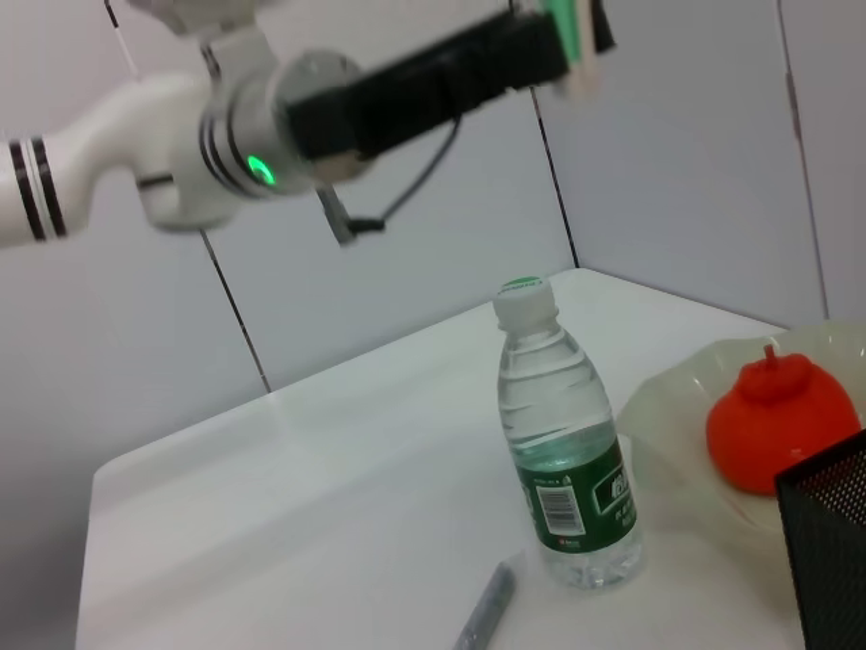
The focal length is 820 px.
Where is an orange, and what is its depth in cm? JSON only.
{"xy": [784, 421], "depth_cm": 48.1}
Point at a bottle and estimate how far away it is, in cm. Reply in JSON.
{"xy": [562, 462], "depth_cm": 43.6}
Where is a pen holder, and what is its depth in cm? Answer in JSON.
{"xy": [828, 543], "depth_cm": 31.2}
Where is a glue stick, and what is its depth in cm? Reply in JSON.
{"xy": [486, 611], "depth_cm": 45.7}
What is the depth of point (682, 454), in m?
0.53
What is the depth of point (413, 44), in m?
0.89
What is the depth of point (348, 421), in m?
0.79
